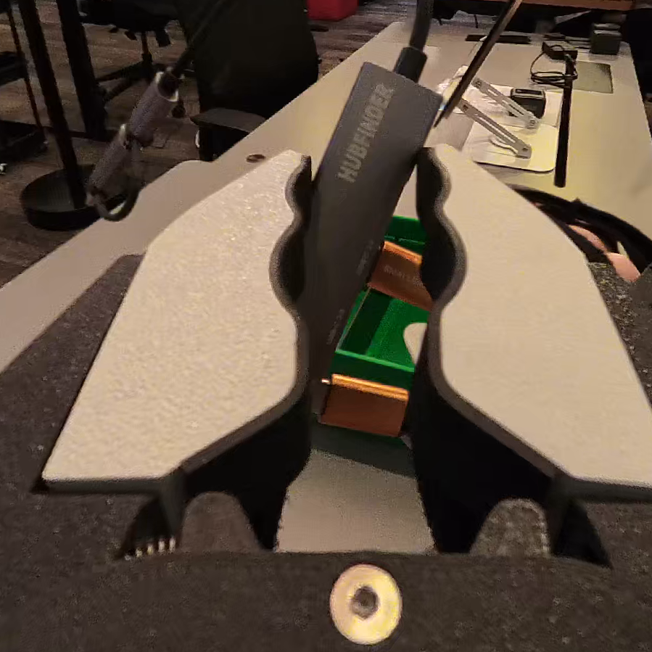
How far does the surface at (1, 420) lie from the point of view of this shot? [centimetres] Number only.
7.6
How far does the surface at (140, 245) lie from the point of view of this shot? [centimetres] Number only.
76.2
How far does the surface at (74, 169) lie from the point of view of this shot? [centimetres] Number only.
212.0
